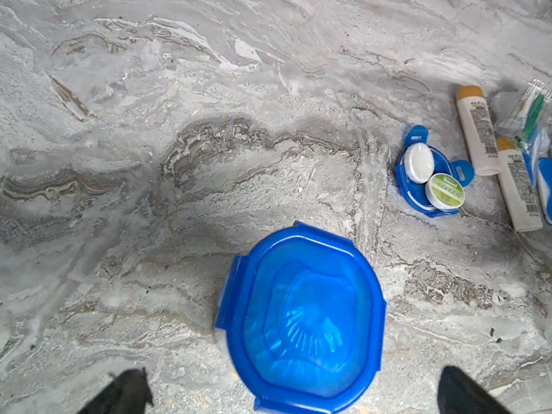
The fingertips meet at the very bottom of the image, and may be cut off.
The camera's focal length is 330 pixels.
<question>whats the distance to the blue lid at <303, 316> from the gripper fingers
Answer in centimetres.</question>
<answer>6.4</answer>
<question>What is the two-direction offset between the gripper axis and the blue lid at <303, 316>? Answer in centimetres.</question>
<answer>0.5 right / 3.0 down</answer>
